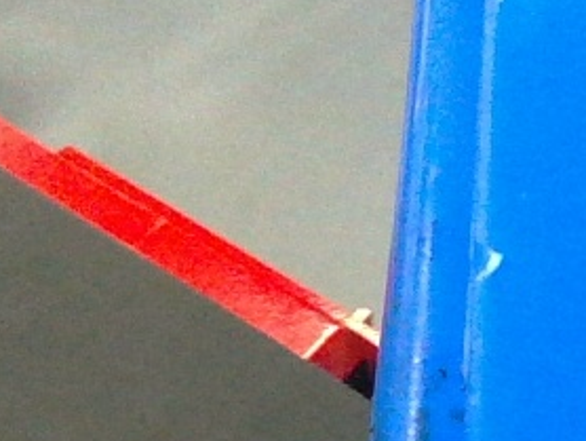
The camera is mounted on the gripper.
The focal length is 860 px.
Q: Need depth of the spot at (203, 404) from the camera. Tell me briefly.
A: The distance from the camera to the spot at (203, 404) is 16.5 in.
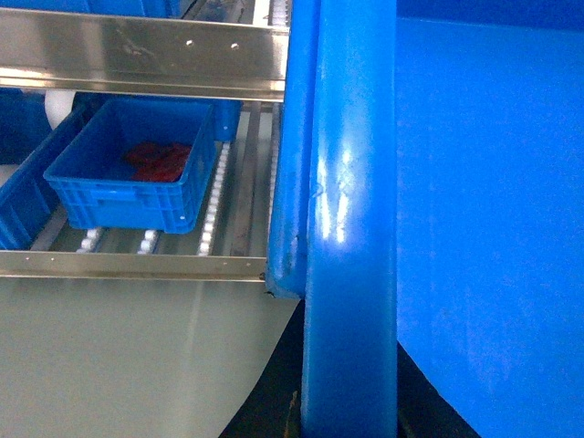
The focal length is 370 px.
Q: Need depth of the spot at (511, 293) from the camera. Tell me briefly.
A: The distance from the camera to the spot at (511, 293) is 8.8 in.
